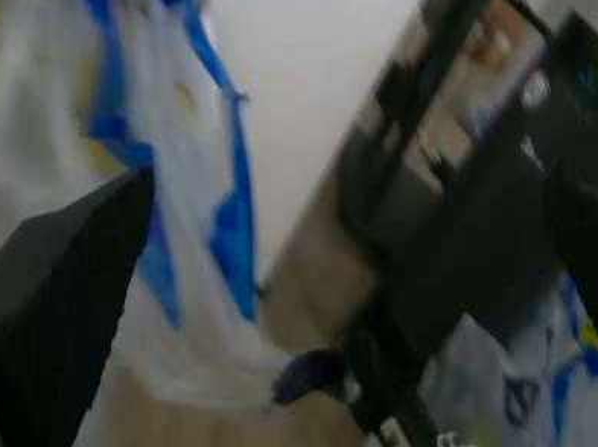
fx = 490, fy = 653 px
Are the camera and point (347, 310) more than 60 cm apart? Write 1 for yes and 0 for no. 1
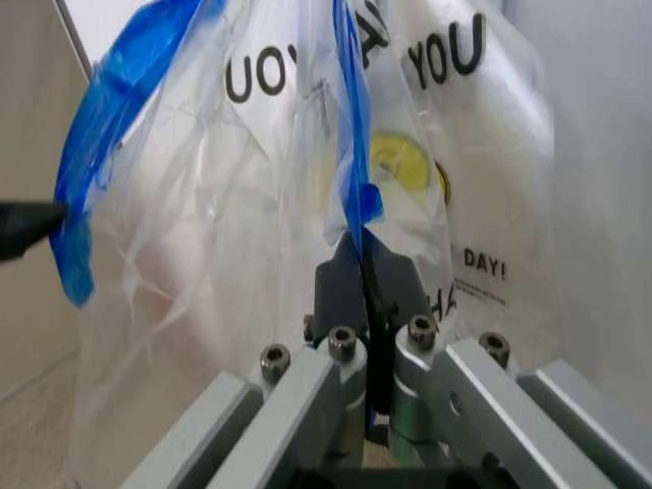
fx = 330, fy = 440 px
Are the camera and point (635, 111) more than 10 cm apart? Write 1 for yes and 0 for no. 1
